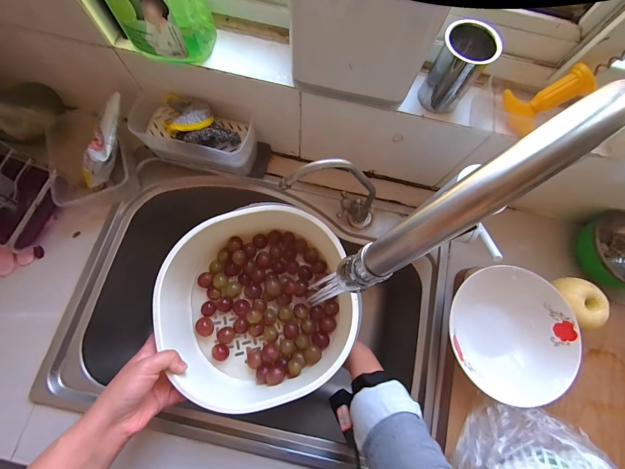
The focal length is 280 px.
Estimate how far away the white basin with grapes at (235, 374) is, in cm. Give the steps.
Edge pixels: (256, 204), (256, 412)
Physical span ~ 29.5 cm
Span in the image = 412 - 204 = 208 px
Depth = focal length * physical span / span in the image = 280 * 29.5 / 208 = 39.7 cm
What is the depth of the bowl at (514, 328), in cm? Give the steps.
Edge pixels: (514, 266), (515, 407)
Physical span ~ 20.1 cm
Span in the image = sqrt((515 - 514)**2 + (407 - 266)**2) = 141 px
Depth = focal length * physical span / span in the image = 280 * 20.1 / 141 = 39.9 cm
